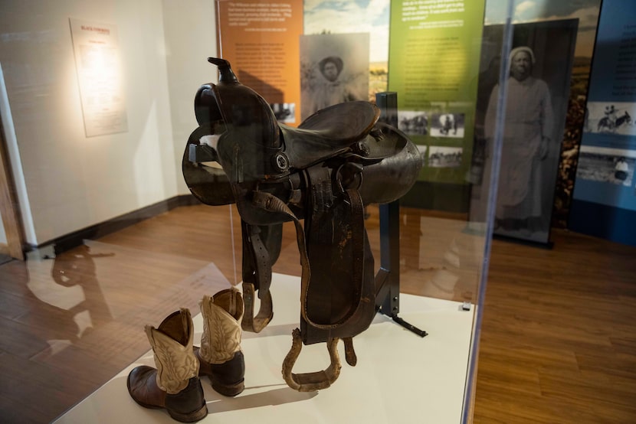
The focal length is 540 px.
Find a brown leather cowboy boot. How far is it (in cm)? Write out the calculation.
Position in the image: (171, 371)
Endpoints: (170, 314), (173, 418)
Span in pixels = √((173 − 170)² + (418 − 314)²) = 104 px
Physical span ≈ 28.0 cm
Distance = focal length × physical span / span in pixels = 540 × 28.0 / 104 = 145.4 cm
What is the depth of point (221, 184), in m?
1.442
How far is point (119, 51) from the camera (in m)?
1.752
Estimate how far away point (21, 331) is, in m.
1.756
